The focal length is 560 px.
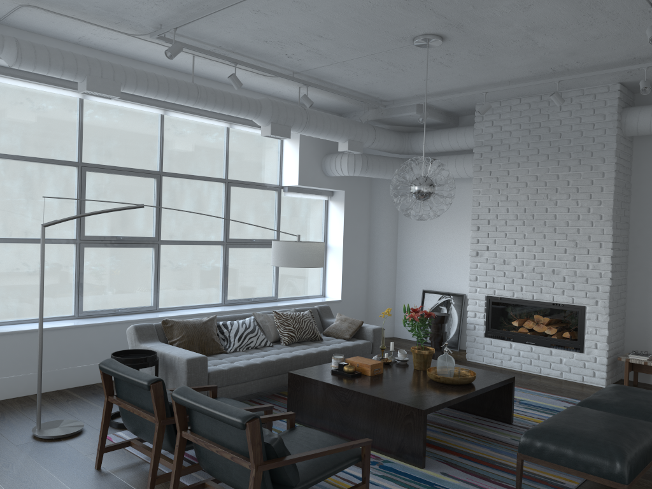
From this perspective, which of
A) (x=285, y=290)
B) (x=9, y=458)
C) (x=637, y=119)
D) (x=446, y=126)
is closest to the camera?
(x=9, y=458)

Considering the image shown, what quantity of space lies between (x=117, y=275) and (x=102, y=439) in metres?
18.9

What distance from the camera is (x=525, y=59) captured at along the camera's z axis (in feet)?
17.3

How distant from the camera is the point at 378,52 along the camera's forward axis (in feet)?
17.1

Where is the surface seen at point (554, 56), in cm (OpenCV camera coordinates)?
(210, -172, 517)

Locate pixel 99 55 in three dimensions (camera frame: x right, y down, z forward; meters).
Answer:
(-2.18, -1.81, 5.43)

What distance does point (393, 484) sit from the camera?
347 cm

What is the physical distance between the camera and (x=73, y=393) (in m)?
5.16

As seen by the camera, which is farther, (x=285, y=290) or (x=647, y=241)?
(x=285, y=290)

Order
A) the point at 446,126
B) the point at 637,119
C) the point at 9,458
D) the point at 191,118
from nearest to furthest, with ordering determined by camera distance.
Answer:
the point at 9,458, the point at 637,119, the point at 191,118, the point at 446,126

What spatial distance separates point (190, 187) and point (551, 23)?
21.1 meters

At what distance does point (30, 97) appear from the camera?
18645mm

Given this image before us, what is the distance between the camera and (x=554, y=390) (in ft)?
19.1

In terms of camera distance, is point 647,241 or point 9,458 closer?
point 9,458

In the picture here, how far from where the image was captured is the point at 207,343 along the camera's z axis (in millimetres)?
5117

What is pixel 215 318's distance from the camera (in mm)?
5408

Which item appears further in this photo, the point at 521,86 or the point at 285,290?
the point at 285,290

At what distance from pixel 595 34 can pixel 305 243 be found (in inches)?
114

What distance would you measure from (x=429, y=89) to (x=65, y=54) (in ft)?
12.5

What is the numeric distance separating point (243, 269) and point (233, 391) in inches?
898

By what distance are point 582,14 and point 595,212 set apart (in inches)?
99.4

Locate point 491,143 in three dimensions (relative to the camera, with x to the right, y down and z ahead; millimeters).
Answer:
(2015, -1231, 6887)

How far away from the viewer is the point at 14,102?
17984mm
